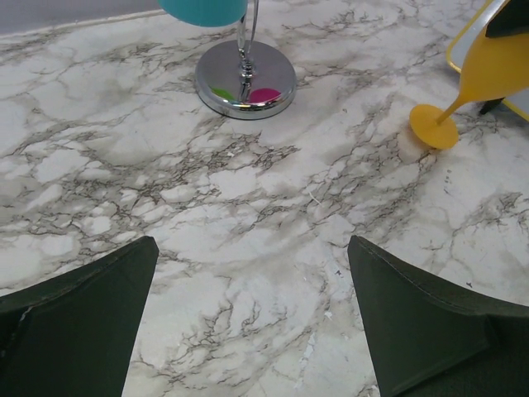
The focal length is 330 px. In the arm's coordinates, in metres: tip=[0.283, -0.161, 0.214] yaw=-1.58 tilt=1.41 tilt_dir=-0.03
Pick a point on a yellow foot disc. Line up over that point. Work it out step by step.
Yellow foot disc: pixel (441, 136)
Where the gripper would land: (237, 323)
Offset right in the picture ≈ 0.266 m
Offset up in the picture ≈ 0.242 m
Picture right, in the arm's axes = (cos(yaw), sin(yaw)) = (cos(-1.58), sin(-1.58)) = (-0.009, -1.000)
Picture up, in the arm's axes = (-sin(yaw), cos(yaw)) = (1.000, -0.009)
Move = offset right × picture right + offset up × picture up = 0.266 × (-0.009, -1.000) + 0.242 × (1.000, -0.009) = (0.240, -0.268) m
Target = tip + move = (0.283, -0.161) + (0.240, -0.268) = (0.523, -0.429) m
Length of the move = √(0.240² + (-0.268)²) = 0.360 m
Already lined up (within 0.02 m)? 0.360 ≥ 0.02, so no
